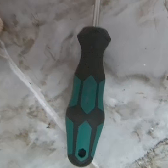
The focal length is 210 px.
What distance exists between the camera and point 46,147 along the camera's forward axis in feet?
0.660

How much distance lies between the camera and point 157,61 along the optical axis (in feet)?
0.657

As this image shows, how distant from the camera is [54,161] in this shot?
20.2cm

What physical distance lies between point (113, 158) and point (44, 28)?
0.426ft

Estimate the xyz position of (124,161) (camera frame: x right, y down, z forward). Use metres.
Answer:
(0.038, 0.066, 0.205)

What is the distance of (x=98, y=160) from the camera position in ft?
0.668

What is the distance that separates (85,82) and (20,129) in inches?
3.02

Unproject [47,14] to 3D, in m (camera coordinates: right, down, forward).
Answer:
(-0.035, -0.062, 0.195)

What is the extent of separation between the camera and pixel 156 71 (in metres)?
0.201

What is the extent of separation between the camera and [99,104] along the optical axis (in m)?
0.173

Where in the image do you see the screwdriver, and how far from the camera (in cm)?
(86, 95), 17.0 cm

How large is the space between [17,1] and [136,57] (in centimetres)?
12.3

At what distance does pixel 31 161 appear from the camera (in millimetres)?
201

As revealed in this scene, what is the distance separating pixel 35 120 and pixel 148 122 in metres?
0.105

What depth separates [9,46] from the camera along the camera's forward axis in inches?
7.66
